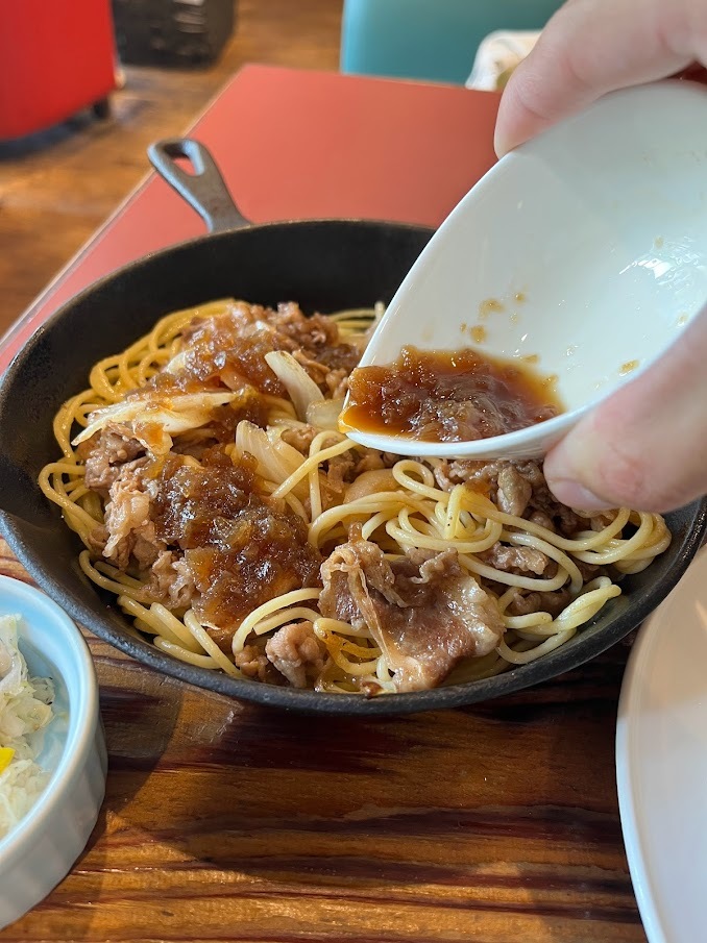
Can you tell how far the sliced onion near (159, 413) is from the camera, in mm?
370 millimetres.

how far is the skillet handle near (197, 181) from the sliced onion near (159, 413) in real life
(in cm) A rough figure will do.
11 centimetres or so.

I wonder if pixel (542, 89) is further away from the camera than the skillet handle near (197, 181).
no

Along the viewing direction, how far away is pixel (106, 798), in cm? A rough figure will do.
Estimated at 31 centimetres.

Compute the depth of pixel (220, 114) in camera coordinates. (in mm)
It's 613 millimetres away.

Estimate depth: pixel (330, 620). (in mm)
Roughly 339 millimetres from the viewpoint.

